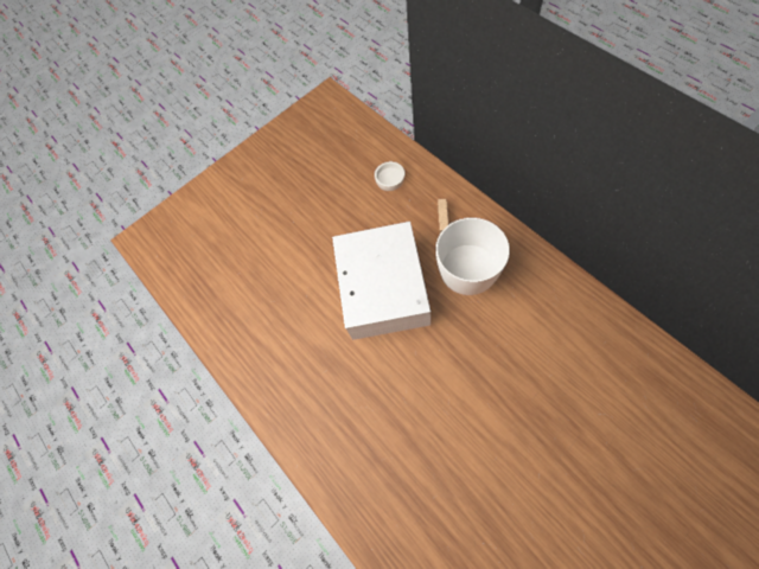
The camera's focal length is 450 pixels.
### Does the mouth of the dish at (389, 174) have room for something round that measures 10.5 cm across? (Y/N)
N

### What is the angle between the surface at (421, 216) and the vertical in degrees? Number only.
90

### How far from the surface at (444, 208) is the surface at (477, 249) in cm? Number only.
9.6

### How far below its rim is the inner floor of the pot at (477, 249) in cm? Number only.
7.4

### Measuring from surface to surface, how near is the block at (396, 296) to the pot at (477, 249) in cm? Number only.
3.0

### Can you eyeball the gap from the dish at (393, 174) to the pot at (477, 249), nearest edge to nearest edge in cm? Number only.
16.0

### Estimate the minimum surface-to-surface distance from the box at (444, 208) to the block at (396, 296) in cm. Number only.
5.1

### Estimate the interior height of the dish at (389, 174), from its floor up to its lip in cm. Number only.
1.3

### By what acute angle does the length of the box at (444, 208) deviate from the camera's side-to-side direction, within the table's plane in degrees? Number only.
90

